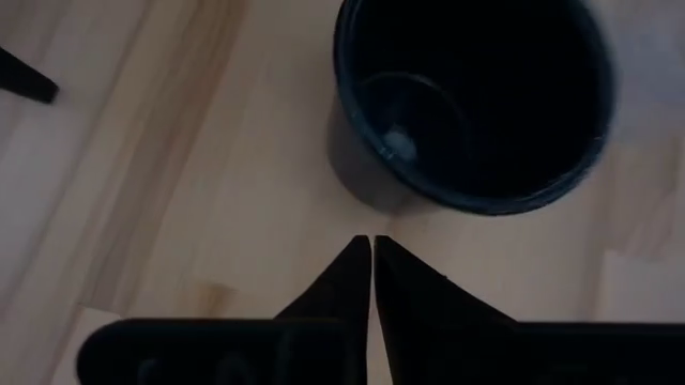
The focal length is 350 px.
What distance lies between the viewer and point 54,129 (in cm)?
17.1

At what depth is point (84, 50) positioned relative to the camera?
17.9cm

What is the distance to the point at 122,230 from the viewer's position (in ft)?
0.557

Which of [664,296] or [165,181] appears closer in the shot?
[165,181]

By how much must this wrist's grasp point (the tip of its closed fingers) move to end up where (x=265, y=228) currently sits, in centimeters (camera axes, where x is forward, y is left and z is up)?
(7.2, 5.1, 0.2)

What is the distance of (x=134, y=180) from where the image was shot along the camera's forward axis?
174 mm

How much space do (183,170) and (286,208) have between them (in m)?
0.056

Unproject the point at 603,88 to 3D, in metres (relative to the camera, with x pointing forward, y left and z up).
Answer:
(0.124, -0.094, 0.039)

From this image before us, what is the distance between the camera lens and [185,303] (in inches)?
6.70

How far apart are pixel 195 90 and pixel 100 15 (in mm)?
64

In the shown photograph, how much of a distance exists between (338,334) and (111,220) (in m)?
0.177

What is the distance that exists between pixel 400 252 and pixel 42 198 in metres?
0.178

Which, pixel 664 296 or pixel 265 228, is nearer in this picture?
pixel 265 228

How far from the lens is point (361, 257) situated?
0.088 meters

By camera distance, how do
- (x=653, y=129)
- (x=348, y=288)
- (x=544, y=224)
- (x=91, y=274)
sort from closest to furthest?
(x=348, y=288), (x=91, y=274), (x=544, y=224), (x=653, y=129)

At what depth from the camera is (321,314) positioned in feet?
0.198

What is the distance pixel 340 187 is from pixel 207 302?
0.295 feet

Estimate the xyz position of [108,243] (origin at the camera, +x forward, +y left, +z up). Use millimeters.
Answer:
(168, 116, -23)

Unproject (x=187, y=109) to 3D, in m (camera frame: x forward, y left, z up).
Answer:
(0.183, 0.084, 0.046)

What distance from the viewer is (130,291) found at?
0.167m

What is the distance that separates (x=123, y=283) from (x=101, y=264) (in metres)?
0.014

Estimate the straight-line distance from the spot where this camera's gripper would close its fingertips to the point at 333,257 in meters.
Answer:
0.079

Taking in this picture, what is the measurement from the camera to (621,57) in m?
0.237

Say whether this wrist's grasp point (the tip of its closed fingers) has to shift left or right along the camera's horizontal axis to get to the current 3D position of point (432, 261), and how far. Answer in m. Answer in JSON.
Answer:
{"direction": "right", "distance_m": 0.039}

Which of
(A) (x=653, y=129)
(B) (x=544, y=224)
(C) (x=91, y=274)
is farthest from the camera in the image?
(A) (x=653, y=129)

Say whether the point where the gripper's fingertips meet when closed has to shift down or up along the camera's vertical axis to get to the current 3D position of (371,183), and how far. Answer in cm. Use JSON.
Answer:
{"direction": "up", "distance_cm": 2.6}

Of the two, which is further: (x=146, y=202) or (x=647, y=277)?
(x=647, y=277)
